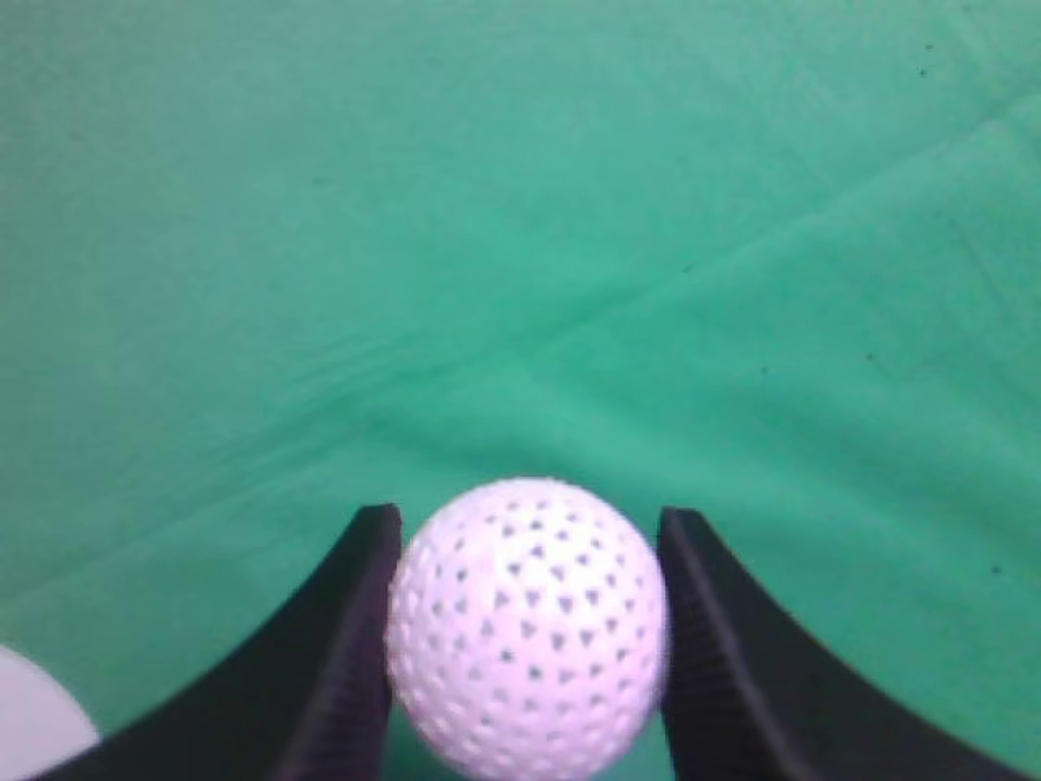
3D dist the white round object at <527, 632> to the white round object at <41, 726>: 22.0 centimeters
